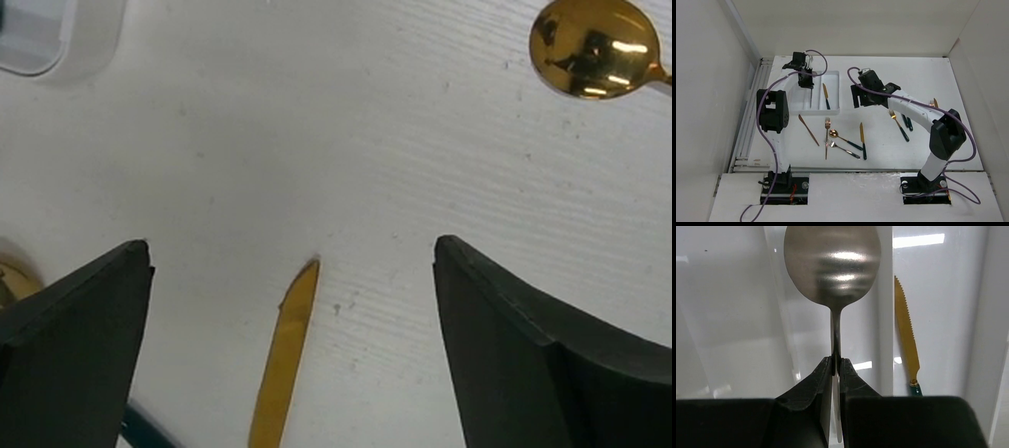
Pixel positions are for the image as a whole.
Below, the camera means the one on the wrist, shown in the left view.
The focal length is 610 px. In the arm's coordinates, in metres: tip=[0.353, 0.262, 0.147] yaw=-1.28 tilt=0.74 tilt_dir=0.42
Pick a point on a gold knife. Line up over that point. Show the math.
Gold knife: at (283, 385)
Where the gripper would land: (333, 180)
Error right in the picture ≈ -0.025 m
Error up in the picture ≈ -0.100 m
Picture right, in the arm's axes = (cos(yaw), sin(yaw)) = (cos(-1.28), sin(-1.28)) = (0.287, -0.958)
Picture up, in the arm's axes = (-sin(yaw), cos(yaw)) = (0.958, 0.287)
Move = error right × picture right + error up × picture up = -0.025 × (0.287, -0.958) + (-0.100) × (0.958, 0.287) = (-0.103, -0.005) m
New position = tip + move = (0.353, 0.262) + (-0.103, -0.005) = (0.250, 0.257) m
Length of the move = √((-0.103)² + (-0.005)²) = 0.103 m
Lined up before the move (within 0.02 m)? 0.103 ≥ 0.02, so no
